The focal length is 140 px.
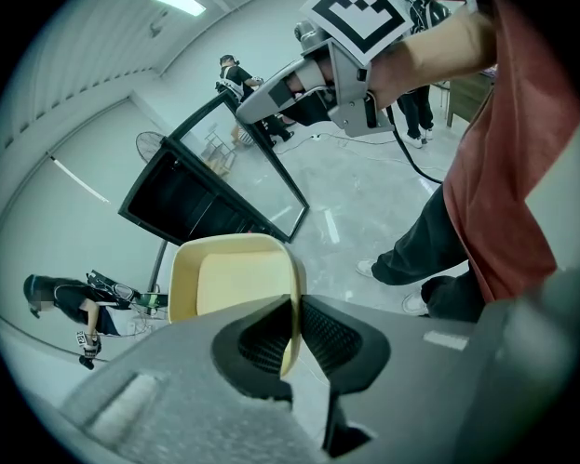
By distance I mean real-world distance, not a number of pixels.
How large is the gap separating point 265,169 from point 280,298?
89.5 cm

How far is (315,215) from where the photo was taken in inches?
48.09

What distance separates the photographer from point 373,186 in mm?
1061

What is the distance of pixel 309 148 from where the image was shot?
5.724ft

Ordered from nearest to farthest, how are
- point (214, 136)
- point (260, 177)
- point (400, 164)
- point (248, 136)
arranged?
point (214, 136) < point (248, 136) < point (260, 177) < point (400, 164)

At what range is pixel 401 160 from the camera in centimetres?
101.1

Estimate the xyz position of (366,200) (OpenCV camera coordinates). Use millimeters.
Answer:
(622, -257, 1044)

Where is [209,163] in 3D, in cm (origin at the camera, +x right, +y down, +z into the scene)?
(-39.0, -33.0, 58.1)

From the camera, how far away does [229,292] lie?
0.491 feet

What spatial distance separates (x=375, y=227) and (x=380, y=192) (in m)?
0.324

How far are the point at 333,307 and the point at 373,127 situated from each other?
0.581ft

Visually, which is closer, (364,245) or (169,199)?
(169,199)

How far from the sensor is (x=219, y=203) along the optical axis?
34.09 inches

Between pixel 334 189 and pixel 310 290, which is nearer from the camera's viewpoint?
pixel 310 290

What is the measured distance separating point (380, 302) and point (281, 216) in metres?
0.906

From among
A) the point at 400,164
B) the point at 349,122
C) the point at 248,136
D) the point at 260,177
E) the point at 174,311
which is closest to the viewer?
the point at 349,122

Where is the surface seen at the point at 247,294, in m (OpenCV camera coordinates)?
(-0.047, 0.069, 0.144)

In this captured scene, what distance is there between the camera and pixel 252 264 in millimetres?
148

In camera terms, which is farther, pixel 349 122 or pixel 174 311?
pixel 174 311

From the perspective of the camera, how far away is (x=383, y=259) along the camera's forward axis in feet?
2.262

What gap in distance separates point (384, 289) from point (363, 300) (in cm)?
14.7

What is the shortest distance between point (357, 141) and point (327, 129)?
0.653m

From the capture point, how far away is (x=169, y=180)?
575 mm
